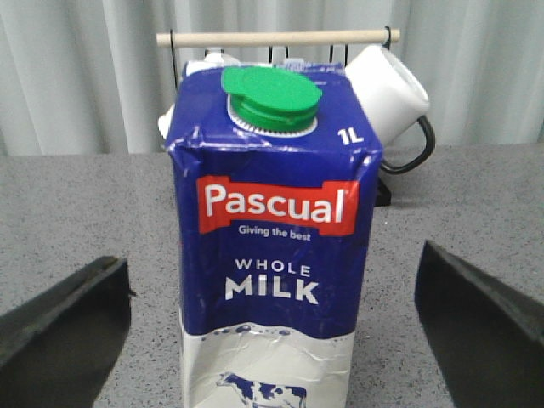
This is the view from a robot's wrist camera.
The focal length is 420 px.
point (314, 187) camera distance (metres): 0.139
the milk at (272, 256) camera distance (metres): 0.152
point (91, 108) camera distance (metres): 0.577
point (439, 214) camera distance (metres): 0.462
